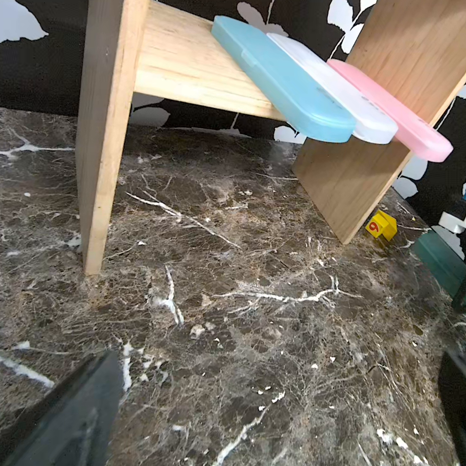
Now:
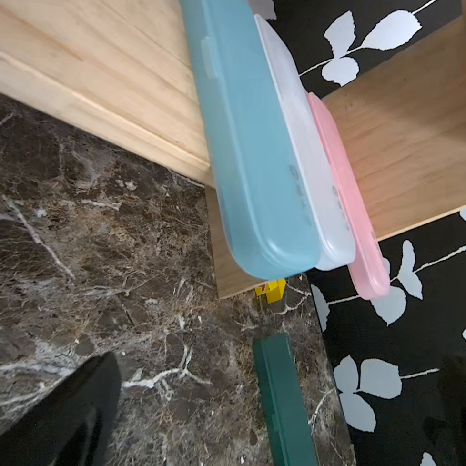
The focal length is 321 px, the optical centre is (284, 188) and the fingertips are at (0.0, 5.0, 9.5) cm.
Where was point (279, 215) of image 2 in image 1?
[316, 104]
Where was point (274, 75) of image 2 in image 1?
[291, 55]
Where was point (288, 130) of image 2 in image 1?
[312, 76]
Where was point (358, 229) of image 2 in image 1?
[399, 116]
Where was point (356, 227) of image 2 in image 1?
[396, 115]
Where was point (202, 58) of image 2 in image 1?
[245, 60]
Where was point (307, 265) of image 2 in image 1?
[348, 125]
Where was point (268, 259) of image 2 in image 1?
[316, 121]
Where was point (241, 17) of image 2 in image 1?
[258, 37]
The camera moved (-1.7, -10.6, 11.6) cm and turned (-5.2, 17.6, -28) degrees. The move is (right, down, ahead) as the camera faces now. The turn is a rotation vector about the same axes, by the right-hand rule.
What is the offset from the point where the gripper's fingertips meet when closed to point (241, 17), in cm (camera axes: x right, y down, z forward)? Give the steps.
Match in image 1: (258, 37)
Lens distortion: small
With the camera's turn undone = (258, 37) rotated by (5.2, -17.6, 28) degrees = (245, -25)
Shift in y = -25 - 17 = -42 px
Pixels from centre = -25 - 188 = -213 px
Depth = (focal length * move down - pixels from centre * move ahead) / shift = (321 * (-10.6) - (-213) * 11.6) / (-42) = (-3402.6 - (-2470.8)) / (-42) = -931.8 / (-42) = 22.2 cm
Right of the camera ≈ -3.0 cm
Down from the camera ≈ -11.0 cm
From the fingertips = (right, down, depth) - fingertips = (-3.0, -11.0, 22.2) - (0.0, 5.0, 9.5) = (-3.0, -16.0, 12.7) cm
Is that point where the fingertips would close? no
